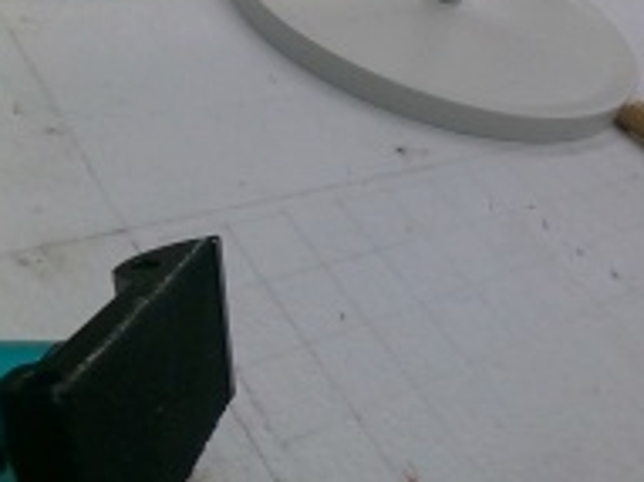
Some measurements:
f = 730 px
Depth estimate for pixel column 123, row 338, please. Answer in mm. No need to be exact. Don't use digits.
=> Seventy-eight millimetres.
Find the depth of pixel column 480, row 396. Answer in mm. No need to be exact. Don't use digits.
=> One hundred ninety-five millimetres.
Depth reading at pixel column 568, row 96 in mm? No need to be exact. Don't use digits.
=> Three hundred seventeen millimetres.
Compute the depth of pixel column 635, row 183 in camera coordinates. Answer in mm. No need to be exact. Don't use digits.
=> Two hundred ninety-nine millimetres.
Between pixel column 406, row 288 and pixel column 180, row 318, which is at greater depth?
=> Pixel column 406, row 288.
What's the camera depth reading for pixel column 591, row 180 in mm? No need to be exact. Don't use digits.
=> Two hundred ninety-two millimetres.
